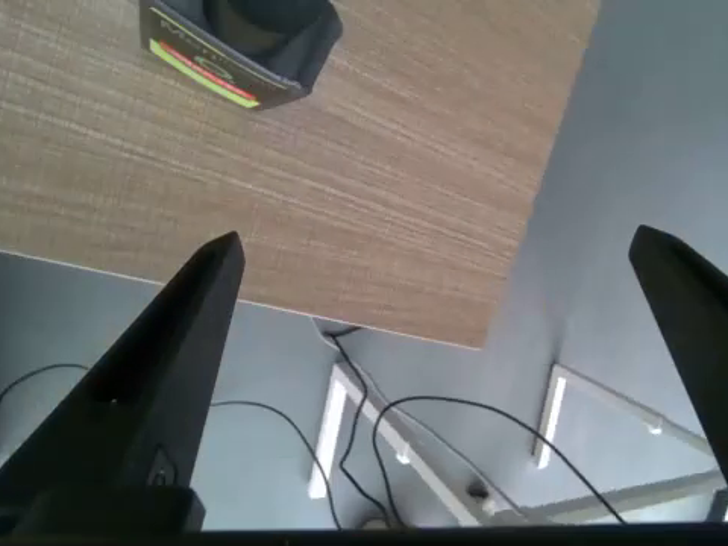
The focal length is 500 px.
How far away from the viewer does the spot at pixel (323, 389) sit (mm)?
1163 mm
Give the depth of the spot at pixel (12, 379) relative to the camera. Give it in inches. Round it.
35 in
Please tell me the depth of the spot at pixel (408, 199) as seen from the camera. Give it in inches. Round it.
13 in
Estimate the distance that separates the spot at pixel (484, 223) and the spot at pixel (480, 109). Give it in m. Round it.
0.08 m
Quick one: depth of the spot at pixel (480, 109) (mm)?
337 mm
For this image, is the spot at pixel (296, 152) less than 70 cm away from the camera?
yes
